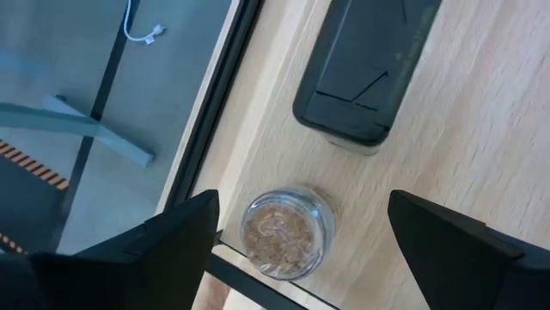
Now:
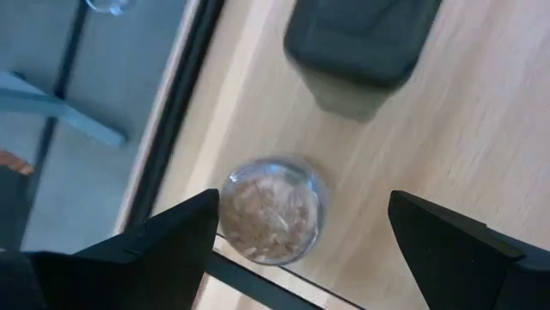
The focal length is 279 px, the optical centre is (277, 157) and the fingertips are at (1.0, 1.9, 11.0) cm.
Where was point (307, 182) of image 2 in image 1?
[314, 211]
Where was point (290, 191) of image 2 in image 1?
[300, 218]
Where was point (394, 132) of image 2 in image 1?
[395, 165]
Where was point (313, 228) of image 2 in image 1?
[318, 250]
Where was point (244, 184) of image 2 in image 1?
[263, 212]
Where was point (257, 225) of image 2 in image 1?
[271, 245]
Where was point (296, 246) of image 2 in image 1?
[303, 264]
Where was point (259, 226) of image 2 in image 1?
[273, 246]
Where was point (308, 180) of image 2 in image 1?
[315, 209]
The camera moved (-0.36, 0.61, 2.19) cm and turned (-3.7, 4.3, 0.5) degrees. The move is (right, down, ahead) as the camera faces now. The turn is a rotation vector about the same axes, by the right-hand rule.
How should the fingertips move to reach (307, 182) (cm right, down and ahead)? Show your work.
Same point in image 1: (314, 211)
Lens distortion: small
With the camera's turn undone = (314, 211) rotated by (3.7, -4.3, -0.5) degrees = (293, 192)
Shift in x = 293 - 307 = -14 px
Pixels from centre = 293 - 277 = 16 px
Depth = (focal length * move right - pixels from centre * move ahead) / shift = (279 * (-0.36) - 16 * 2.19) / (-14) = (-100.44 - 35.04) / (-14) = -135.48 / (-14) = 9.7 cm
Right of the camera = (x - centre x) * depth / focal length = (307 - 277) * 9.7 / 279 = 1.0 cm
Down from the camera = (y - centre y) * depth / focal length = (182 - 157) * 9.7 / 279 = 0.9 cm
Offset = (right, down, depth) - fingertips = (1.0, 0.9, 9.7) - (1.0, 1.9, 11.0) = (0.0, -1.0, -1.3) cm
Between the fingers? maybe
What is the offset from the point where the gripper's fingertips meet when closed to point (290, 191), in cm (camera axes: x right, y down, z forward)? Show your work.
Same point in image 1: (300, 218)
Lens distortion: small
With the camera's turn undone = (300, 218) rotated by (3.7, -4.3, -0.5) degrees = (279, 199)
Shift in x = 279 - 290 = -11 px
Pixels from centre = 279 - 277 = 2 px
Depth = (focal length * move right - pixels from centre * move ahead) / shift = (279 * (-0.36) - 2 * 2.19) / (-11) = (-100.44 - 4.38) / (-11) = -104.82 / (-11) = 9.5 cm
Right of the camera = (x - centre x) * depth / focal length = (290 - 277) * 9.5 / 279 = 0.4 cm
Down from the camera = (y - centre y) * depth / focal length = (191 - 157) * 9.5 / 279 = 1.2 cm
Offset = (right, down, depth) - fingertips = (0.4, 1.2, 9.5) - (1.0, 1.9, 11.0) = (-0.6, -0.7, -1.5) cm
Between the fingers? maybe
